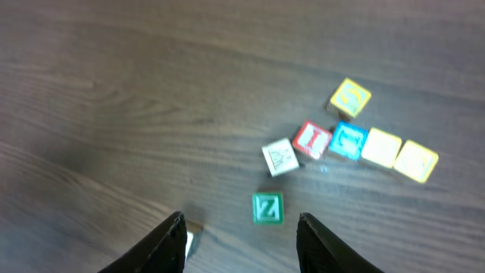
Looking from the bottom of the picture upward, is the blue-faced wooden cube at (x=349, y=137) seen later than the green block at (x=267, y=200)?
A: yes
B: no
A
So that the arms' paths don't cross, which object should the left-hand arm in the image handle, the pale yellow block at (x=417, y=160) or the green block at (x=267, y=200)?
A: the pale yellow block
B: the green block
B
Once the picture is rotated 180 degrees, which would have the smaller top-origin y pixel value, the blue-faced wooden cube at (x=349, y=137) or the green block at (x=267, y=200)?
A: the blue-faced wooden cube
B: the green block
B
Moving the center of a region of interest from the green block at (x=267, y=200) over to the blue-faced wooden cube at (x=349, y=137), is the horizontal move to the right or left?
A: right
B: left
A
